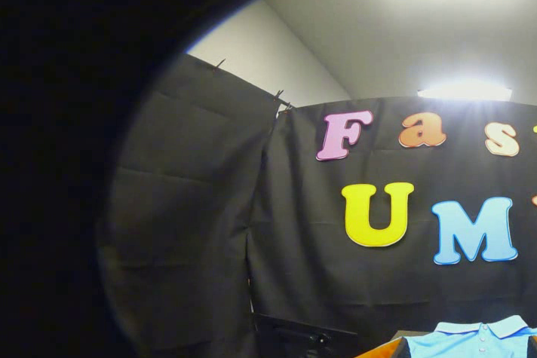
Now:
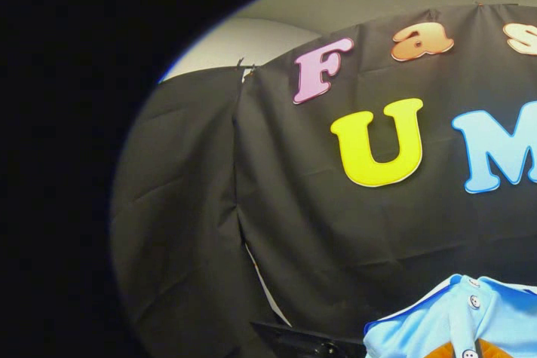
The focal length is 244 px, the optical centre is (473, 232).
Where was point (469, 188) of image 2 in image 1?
[437, 260]
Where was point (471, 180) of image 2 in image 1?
[439, 254]
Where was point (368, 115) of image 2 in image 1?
[372, 189]
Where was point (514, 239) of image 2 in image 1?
[466, 301]
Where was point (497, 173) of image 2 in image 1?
[459, 251]
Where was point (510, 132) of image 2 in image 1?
[472, 221]
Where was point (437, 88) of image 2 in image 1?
[426, 176]
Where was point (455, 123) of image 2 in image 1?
[434, 209]
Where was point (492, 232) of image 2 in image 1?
[449, 294]
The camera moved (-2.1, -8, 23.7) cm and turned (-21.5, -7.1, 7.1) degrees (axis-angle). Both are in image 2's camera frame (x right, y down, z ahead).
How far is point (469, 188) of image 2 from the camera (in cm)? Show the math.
In image 1: (437, 260)
Lens distortion: too large to triangulate
Depth by eye ≈ 76.1 cm
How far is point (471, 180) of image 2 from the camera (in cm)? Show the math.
In image 1: (439, 254)
Lens distortion: too large to triangulate
Depth by eye ≈ 75.5 cm
